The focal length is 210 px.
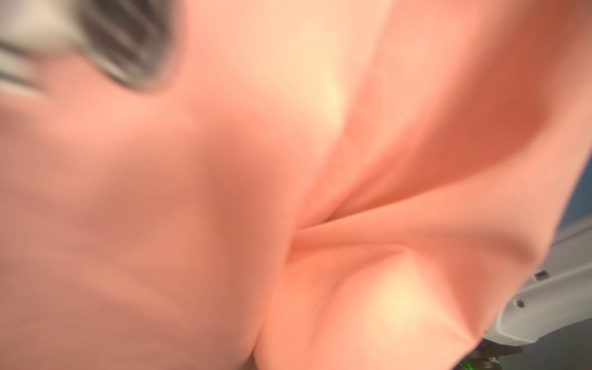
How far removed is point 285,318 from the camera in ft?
0.432
